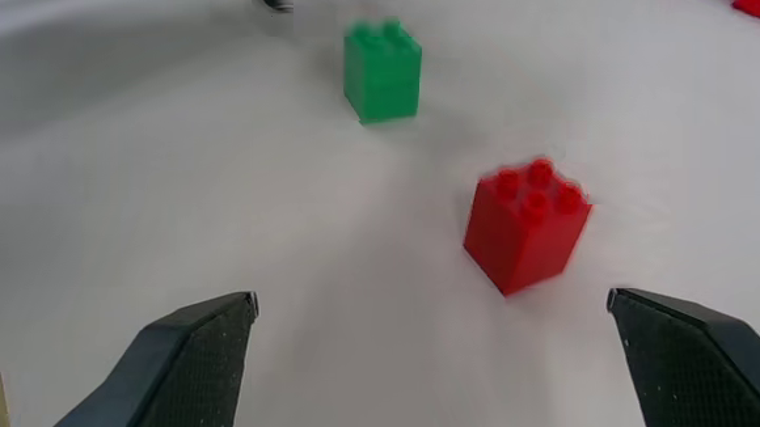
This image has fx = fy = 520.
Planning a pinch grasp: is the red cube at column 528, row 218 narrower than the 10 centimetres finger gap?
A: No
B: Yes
B

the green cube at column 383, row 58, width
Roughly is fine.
4 centimetres

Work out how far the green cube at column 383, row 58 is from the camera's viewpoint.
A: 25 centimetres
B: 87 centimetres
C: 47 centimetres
A

